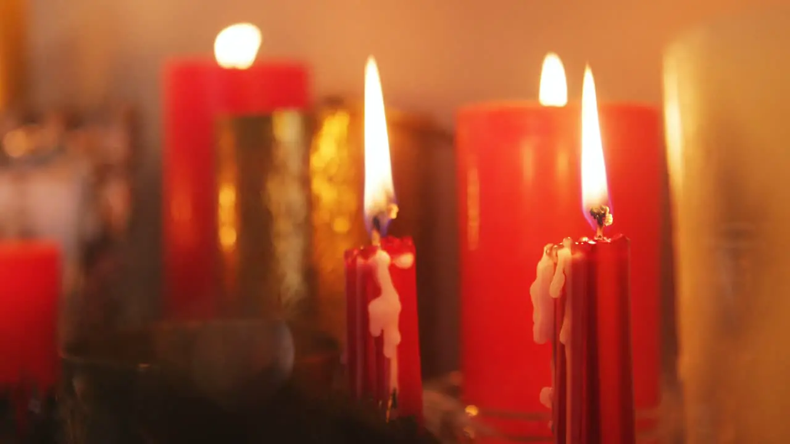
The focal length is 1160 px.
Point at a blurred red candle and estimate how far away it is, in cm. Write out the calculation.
Location: (513, 238)
Edges: (519, 433), (570, 105)
Size in the image = √((570 - 519)² + (433 - 105)²) = 332 px
Physical size ≈ 10.2 cm
Depth = focal length · physical size / size in the image = 1160 · 10.2 / 332 = 35.6 cm
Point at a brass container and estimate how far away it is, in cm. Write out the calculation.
Location: (411, 221)
Edges: (350, 102), (435, 372)
Size in the image = √((435 - 350)² + (372 - 102)²) = 283 px
Physical size ≈ 10.7 cm
Depth = focal length · physical size / size in the image = 1160 · 10.7 / 283 = 43.9 cm
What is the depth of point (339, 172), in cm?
41.9
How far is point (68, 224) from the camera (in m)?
0.515
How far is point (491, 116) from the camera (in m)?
0.359
